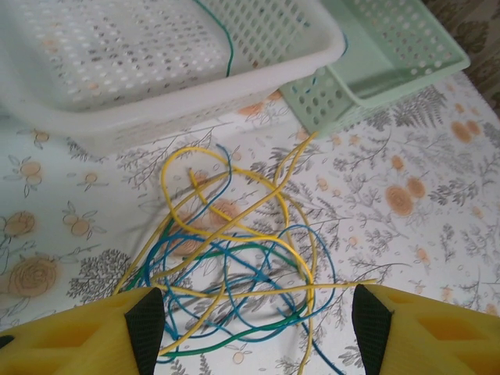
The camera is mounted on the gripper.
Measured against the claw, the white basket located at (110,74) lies left.
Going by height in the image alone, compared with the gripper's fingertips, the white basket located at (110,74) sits higher.
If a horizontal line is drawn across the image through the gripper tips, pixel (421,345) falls below it.
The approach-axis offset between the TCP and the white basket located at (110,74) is 9.3 in.
